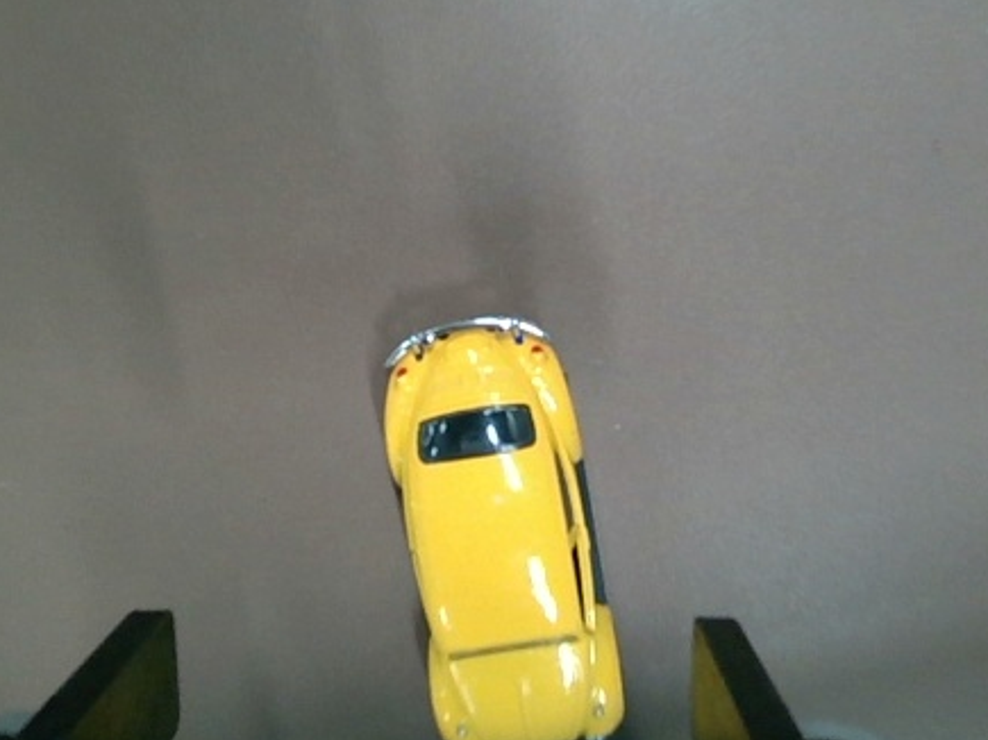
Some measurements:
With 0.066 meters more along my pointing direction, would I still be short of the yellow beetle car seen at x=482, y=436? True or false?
False.
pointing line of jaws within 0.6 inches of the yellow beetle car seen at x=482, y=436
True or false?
False.
